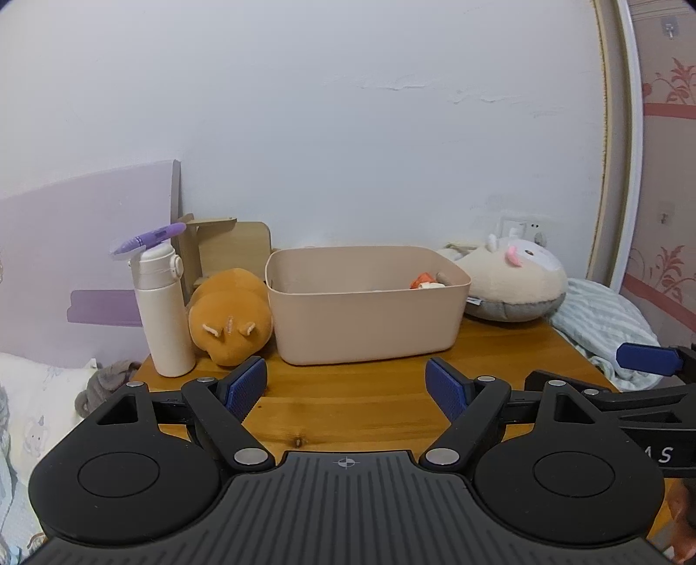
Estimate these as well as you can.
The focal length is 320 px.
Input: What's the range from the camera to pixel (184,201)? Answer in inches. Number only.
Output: 27.0
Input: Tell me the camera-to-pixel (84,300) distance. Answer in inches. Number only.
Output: 25.2
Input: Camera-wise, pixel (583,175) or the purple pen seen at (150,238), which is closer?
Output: purple pen seen at (150,238)
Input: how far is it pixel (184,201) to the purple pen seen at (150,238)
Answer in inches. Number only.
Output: 15.5
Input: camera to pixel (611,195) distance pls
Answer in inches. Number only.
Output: 29.1
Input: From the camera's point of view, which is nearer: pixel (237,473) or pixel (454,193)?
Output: pixel (237,473)
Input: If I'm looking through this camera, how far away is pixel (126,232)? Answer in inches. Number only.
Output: 24.5
